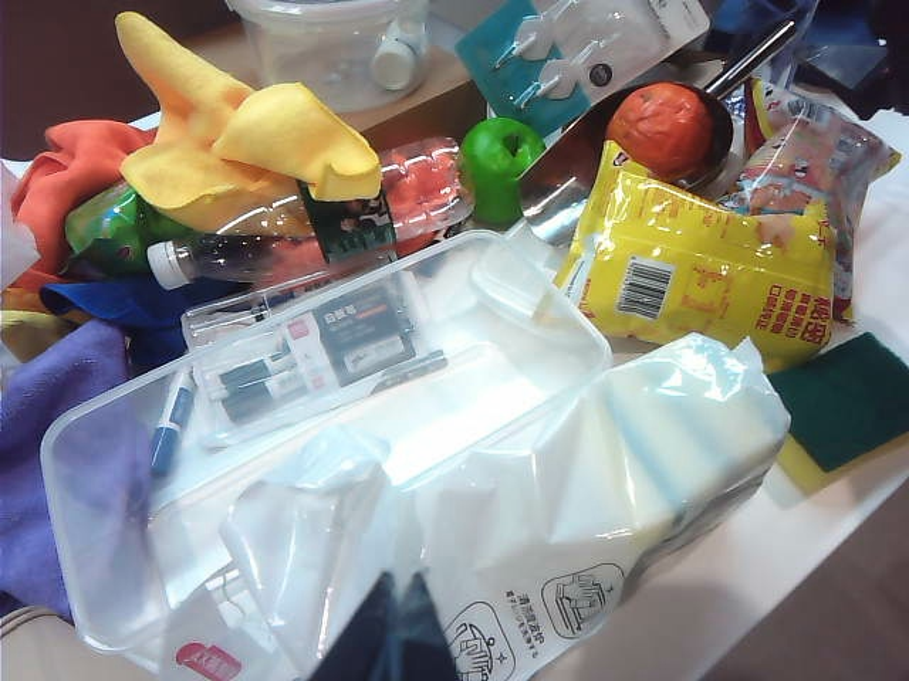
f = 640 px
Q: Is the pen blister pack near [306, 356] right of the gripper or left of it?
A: Left, judging by the image.
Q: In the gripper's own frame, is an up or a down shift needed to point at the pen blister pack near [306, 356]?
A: Go down.
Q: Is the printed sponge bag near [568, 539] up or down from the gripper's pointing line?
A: Go down.
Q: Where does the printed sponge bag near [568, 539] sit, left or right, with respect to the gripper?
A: Right, no doubt.
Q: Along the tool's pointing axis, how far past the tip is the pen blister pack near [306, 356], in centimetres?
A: About 33.1 centimetres along the axis.
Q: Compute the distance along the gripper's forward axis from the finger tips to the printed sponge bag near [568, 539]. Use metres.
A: Approximately 0.139 metres.
